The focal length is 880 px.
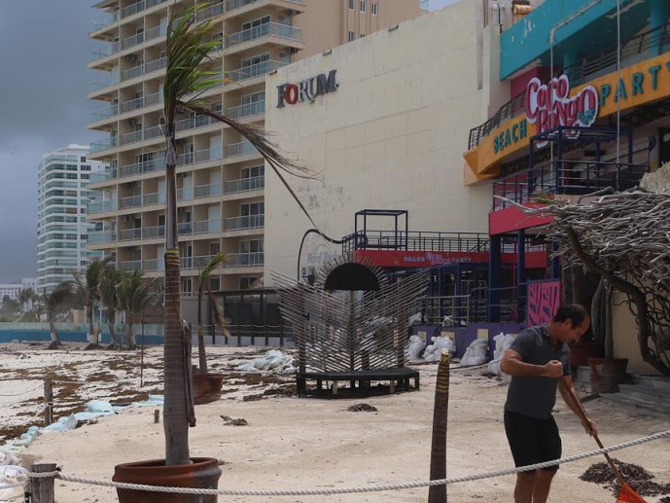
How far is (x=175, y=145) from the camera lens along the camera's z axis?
6.13m

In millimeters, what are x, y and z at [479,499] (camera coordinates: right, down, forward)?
(1210, 2084, 7327)

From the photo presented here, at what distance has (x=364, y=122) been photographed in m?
42.3

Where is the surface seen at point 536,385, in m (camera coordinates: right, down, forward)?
(1.27, 0.85, 5.61)

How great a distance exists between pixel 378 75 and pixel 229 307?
1395 cm

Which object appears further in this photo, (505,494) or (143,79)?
(143,79)

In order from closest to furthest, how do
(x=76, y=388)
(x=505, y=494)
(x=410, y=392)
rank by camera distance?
1. (x=505, y=494)
2. (x=410, y=392)
3. (x=76, y=388)

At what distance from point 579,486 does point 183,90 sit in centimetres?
491

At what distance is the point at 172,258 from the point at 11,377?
25842mm

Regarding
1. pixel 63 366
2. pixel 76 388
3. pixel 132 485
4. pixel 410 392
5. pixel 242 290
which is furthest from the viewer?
pixel 242 290

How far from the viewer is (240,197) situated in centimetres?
5256

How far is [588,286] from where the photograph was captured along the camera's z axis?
56.8 feet

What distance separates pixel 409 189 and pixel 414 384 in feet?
75.2

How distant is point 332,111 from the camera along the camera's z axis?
44.1 metres

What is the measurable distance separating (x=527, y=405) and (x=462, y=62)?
3339 centimetres

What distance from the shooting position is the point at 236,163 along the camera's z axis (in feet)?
177

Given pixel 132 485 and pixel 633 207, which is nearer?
pixel 132 485

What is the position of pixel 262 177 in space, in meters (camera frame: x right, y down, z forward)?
(-4.39, -4.35, 52.34)

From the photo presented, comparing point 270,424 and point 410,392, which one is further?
point 410,392

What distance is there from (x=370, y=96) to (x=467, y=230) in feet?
30.0

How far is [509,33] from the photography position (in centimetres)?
3534

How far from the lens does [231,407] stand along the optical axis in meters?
15.4

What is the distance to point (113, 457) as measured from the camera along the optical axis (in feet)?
31.1
